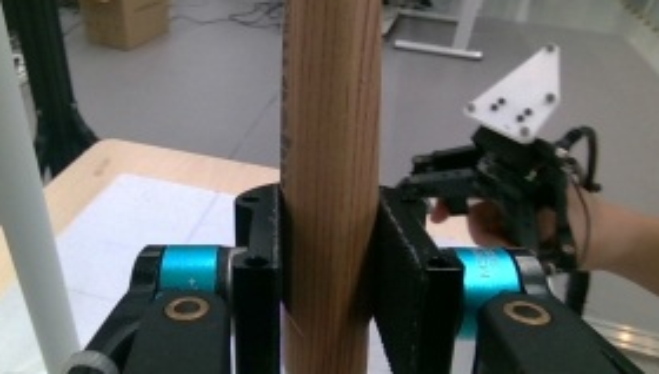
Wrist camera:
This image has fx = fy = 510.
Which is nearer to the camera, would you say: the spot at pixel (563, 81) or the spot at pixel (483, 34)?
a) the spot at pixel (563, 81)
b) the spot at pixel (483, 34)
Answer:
a) the spot at pixel (563, 81)
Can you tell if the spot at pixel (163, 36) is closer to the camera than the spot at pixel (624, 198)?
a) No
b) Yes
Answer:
a) No
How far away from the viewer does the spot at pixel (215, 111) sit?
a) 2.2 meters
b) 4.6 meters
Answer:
a) 2.2 meters
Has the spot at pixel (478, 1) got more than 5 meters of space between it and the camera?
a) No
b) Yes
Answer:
a) No
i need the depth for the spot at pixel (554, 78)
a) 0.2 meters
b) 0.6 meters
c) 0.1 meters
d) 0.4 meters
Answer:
d) 0.4 meters
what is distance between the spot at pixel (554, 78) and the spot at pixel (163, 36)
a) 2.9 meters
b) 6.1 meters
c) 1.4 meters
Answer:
a) 2.9 meters
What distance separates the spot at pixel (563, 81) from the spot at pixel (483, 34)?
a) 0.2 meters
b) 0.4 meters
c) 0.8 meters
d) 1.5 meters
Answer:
c) 0.8 meters
